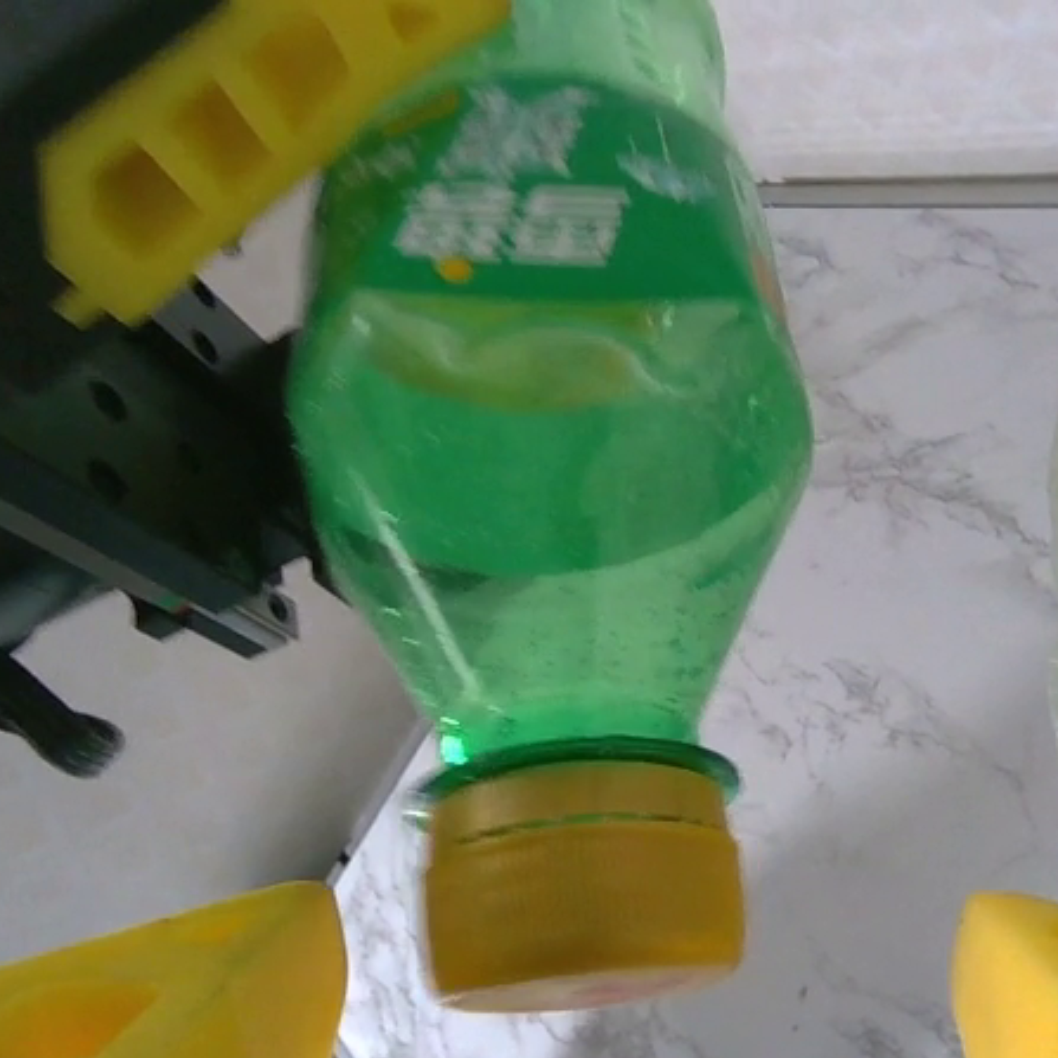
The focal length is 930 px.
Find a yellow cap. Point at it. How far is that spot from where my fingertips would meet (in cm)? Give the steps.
Where the fingertips would meet: pixel (649, 935), depth ~ 9.3 cm
Yellow cap: pixel (583, 888), depth ~ 9.4 cm
Ahead = object depth - fingertip depth = 9.4 - 9.3 = 0.1 cm
Right of the fingertips ~ -0.7 cm
Down from the fingertips ~ -0.4 cm
Straight-line distance = sqrt(ahead**2 + right**2 + down**2) = sqrt(0.1**2 + (-0.7)**2 + (-0.4)**2) = 0.8 cm
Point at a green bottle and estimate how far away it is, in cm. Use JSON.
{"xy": [552, 424], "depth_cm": 9.4}
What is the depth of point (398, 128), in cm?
10.3
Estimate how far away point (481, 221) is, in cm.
9.6
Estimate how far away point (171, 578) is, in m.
0.14
